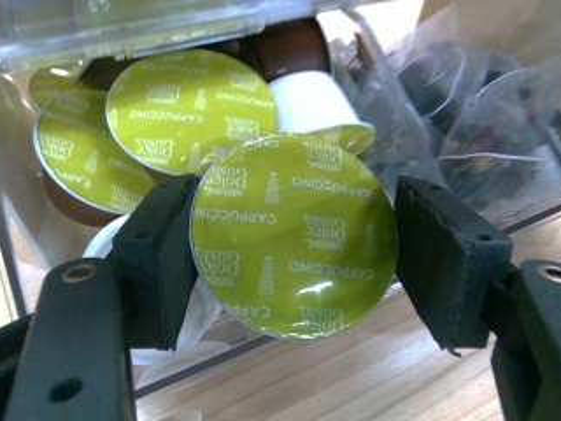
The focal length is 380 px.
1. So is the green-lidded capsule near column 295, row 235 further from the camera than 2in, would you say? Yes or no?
Yes.
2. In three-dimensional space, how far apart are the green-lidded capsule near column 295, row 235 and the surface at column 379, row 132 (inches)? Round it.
4in.
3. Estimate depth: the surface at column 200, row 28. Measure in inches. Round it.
4in.
